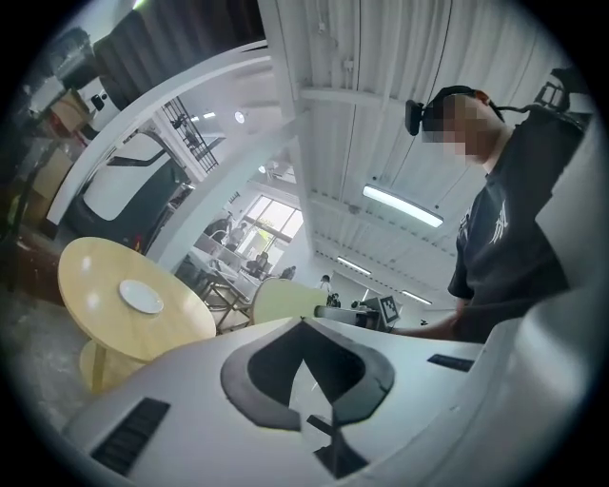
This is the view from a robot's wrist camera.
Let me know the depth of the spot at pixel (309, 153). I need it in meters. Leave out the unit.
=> 2.005
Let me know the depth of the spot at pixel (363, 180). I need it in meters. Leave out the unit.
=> 1.995
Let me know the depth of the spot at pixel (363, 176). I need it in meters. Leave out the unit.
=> 1.927
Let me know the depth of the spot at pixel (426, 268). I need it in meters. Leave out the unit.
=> 2.866
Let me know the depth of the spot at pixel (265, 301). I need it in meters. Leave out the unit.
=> 0.210
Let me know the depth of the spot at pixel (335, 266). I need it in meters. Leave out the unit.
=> 4.609
